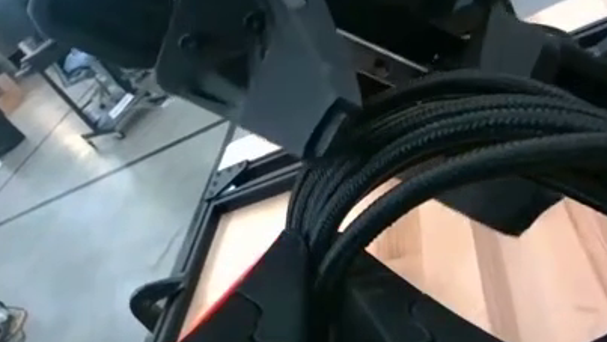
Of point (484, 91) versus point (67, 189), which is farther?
point (67, 189)

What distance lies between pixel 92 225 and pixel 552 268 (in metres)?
3.090

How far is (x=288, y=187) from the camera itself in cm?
60.7

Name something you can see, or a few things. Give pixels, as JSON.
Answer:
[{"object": "cable coil", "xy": [463, 171]}]

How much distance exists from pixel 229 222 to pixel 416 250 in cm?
26.6

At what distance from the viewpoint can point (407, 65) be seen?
172 mm

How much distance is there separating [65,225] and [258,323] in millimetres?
3606

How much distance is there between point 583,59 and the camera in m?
0.167

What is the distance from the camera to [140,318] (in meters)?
0.549

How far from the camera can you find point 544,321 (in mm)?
340

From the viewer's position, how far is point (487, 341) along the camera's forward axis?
0.208 feet

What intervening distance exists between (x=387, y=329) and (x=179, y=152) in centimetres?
324.9

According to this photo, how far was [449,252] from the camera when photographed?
420mm

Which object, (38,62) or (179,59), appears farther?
(38,62)

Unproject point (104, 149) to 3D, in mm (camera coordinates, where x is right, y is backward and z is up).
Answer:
(-1687, -4013, 178)

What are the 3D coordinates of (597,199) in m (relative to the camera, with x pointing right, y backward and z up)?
(0.054, -0.094, -0.005)

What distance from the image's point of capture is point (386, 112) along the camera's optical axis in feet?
0.343

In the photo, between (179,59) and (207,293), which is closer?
(179,59)
